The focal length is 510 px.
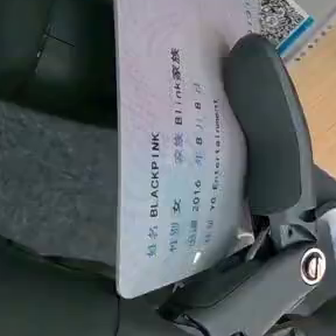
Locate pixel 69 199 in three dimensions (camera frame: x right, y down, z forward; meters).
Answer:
(-0.231, 0.079, 1.315)

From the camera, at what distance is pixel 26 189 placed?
4.196 feet

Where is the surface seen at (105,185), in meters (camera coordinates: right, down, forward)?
(-0.144, 0.045, 1.295)

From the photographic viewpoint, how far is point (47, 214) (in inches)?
52.70

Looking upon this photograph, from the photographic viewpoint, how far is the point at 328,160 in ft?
0.923

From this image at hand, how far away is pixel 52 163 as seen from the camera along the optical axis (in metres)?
1.234

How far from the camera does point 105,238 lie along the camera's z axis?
141.5cm

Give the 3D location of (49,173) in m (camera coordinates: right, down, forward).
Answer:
(-0.263, 0.013, 1.253)

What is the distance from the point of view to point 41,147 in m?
1.202

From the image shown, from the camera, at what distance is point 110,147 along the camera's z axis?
1.219 meters

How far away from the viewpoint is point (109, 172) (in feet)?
4.156

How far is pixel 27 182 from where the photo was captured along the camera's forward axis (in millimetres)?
1265
